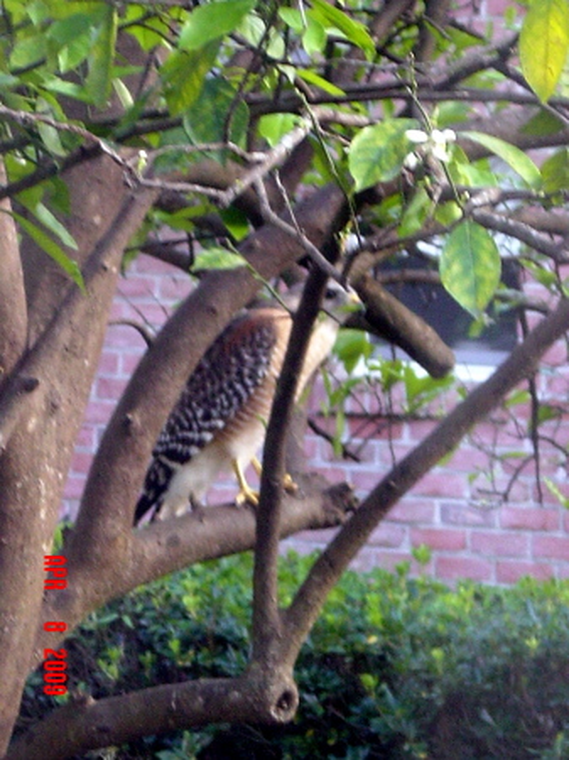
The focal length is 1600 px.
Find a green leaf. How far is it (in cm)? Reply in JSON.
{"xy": [102, 59], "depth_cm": 177.4}
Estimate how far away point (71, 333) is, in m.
2.137
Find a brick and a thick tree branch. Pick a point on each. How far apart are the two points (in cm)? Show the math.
Brick: at (385, 561), depth ≈ 371.9 cm
Thick tree branch: at (171, 375), depth ≈ 227.5 cm
Offset across the image ≈ 58.2 cm
Depth offset = 371.9 - 227.5 = 144.4 cm
Straight-line distance = √(offset across the image² + depth offset²) = √(58.2² + 144.4²) = 155.7 cm
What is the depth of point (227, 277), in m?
2.318
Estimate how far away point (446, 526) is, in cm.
375.5
